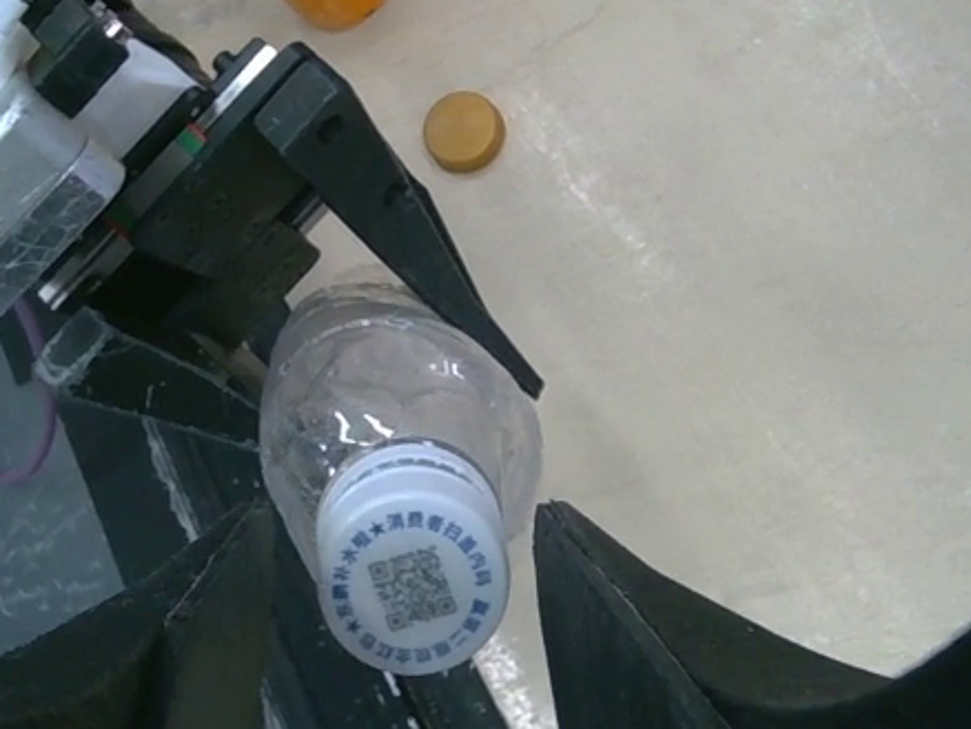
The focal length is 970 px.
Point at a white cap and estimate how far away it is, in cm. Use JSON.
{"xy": [411, 524], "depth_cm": 13.5}
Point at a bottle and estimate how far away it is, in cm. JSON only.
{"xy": [358, 380], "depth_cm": 19.2}
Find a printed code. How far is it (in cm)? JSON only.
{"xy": [411, 583], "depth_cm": 13.9}
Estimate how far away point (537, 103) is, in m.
0.481
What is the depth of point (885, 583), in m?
0.387
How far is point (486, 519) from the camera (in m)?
0.138
